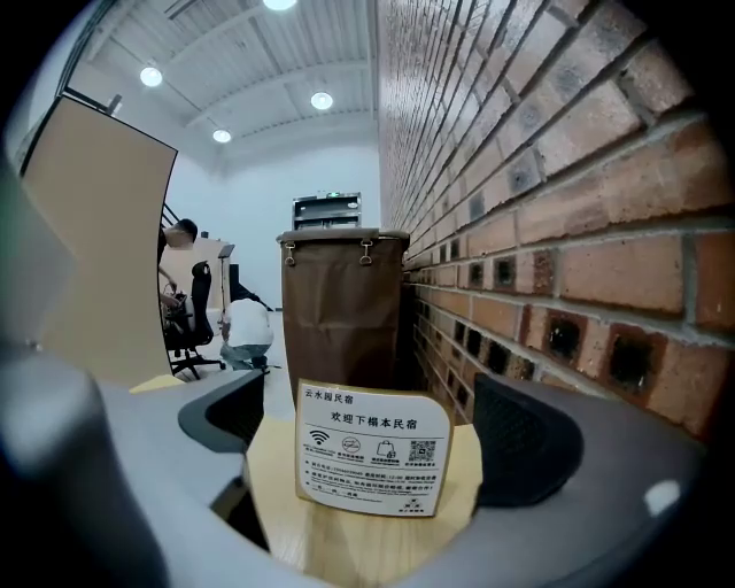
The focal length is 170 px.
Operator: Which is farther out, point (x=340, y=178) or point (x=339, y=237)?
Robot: Point (x=340, y=178)
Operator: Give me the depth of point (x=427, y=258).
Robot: About 0.55 m
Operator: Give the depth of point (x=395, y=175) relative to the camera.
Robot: About 1.20 m
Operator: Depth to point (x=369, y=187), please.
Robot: About 4.02 m
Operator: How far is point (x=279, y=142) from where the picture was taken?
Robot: About 3.89 m
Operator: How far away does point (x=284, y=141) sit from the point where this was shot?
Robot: About 3.88 m
